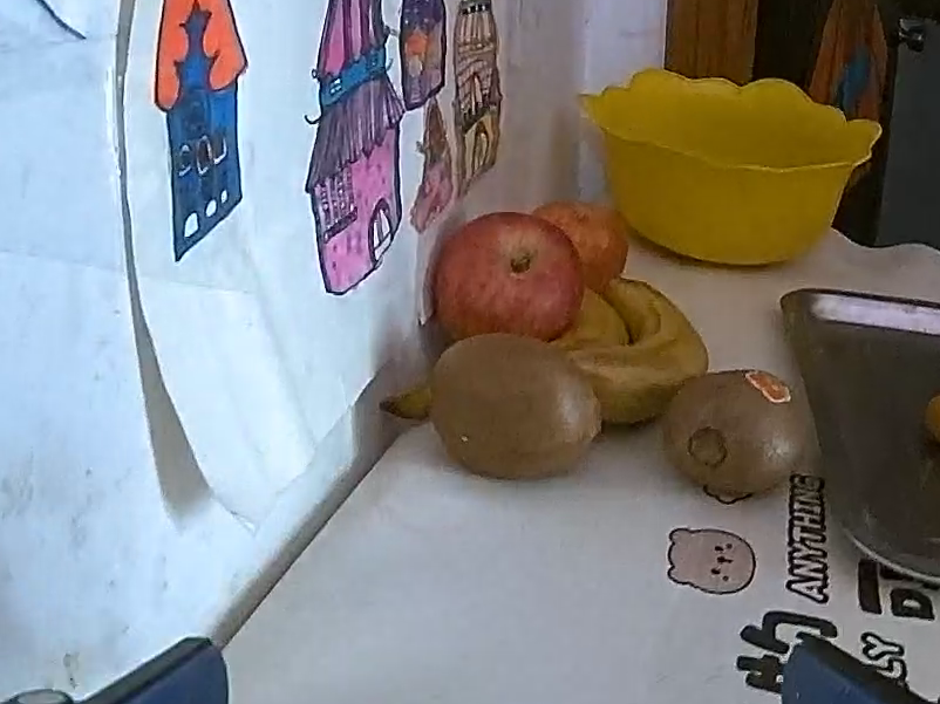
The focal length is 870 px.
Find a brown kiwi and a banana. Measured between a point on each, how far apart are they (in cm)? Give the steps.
Brown kiwi: pixel (512, 409), depth: about 32.2 cm
Banana: pixel (649, 346), depth: about 37.8 cm
Offset across the image: about 6.8 cm
Depth offset = 37.8 - 32.2 = 5.6 cm
Total distance = sqrt(offset across the image^2 + depth offset^2) = sqrt(6.8^2 + 5.6^2) = 8.8 cm
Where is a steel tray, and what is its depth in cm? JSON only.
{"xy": [878, 356], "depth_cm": 47.2}
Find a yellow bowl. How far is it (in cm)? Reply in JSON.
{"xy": [721, 171], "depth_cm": 52.0}
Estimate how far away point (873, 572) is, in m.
0.30
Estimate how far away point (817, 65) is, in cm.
97.3
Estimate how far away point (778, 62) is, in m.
0.87
